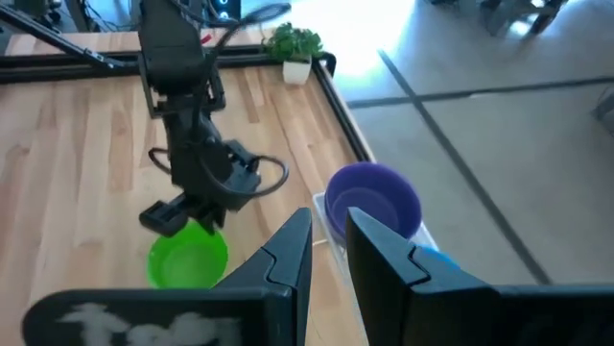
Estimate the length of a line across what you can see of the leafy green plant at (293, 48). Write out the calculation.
Physical span ≈ 7.2 cm
Opposite edges: (293, 28), (293, 61)
Apparent span = 61 - 28 = 33 px
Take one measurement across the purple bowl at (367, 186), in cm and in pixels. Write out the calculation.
Physical span ≈ 12.0 cm
Opposite edges: (324, 203), (417, 199)
Apparent span = √((417 - 324)² + (203 - 199)²) = 93 px
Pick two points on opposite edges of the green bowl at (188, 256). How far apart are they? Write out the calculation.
Physical span ≈ 11.5 cm
Opposite edges: (149, 254), (227, 254)
Apparent span = 227 - 149 = 78 px
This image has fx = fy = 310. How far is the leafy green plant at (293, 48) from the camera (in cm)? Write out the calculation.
Depth = focal length × physical span / apparent span = 310 × 7.2 / 33 = 67.6 cm
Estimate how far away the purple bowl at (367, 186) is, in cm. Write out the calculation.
Depth = focal length × physical span / apparent span = 310 × 12.0 / 93 = 40.0 cm
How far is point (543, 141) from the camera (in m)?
2.149
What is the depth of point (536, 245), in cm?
163.5
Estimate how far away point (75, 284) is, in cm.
46.0
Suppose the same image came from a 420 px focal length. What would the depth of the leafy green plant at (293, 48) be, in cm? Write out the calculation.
Depth = focal length × physical span / apparent span = 420 × 7.2 / 33 = 91.6 cm
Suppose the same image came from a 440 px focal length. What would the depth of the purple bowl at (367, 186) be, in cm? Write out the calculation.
Depth = focal length × physical span / apparent span = 440 × 12.0 / 93 = 56.8 cm
